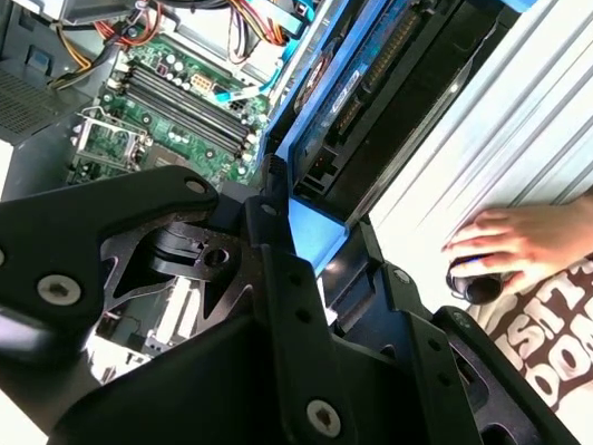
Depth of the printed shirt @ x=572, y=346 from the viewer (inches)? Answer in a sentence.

Relative to the camera, the printed shirt @ x=572, y=346 sits at a depth of 24.9 in.

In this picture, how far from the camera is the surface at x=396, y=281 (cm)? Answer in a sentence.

In this image, the depth of the surface at x=396, y=281 is roughly 12.2 cm.

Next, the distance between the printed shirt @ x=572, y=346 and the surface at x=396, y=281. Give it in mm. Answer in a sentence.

In the real scene, the printed shirt @ x=572, y=346 and the surface at x=396, y=281 are separated by 648 mm, point to point.

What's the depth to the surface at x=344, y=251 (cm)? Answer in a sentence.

The camera sees the surface at x=344, y=251 at a depth of 14.3 cm.

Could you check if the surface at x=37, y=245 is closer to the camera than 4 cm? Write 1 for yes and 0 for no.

0

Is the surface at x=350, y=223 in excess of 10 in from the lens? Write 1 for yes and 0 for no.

0

